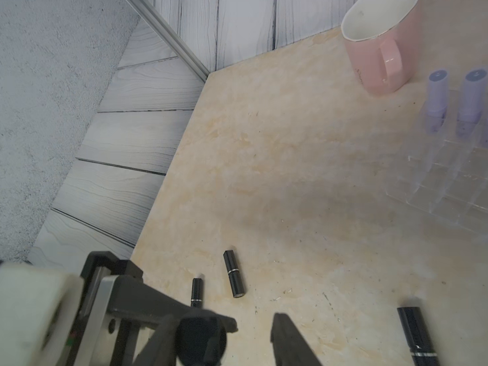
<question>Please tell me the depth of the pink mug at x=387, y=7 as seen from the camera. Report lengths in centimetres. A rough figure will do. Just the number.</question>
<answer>29</answer>
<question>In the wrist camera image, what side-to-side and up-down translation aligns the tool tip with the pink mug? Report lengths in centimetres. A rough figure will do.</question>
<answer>21 right, then 16 up</answer>
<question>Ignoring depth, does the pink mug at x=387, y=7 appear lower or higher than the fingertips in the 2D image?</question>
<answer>higher</answer>
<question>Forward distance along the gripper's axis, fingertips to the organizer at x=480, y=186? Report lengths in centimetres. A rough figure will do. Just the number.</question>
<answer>16</answer>
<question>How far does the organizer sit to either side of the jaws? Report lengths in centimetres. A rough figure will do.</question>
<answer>27 right</answer>
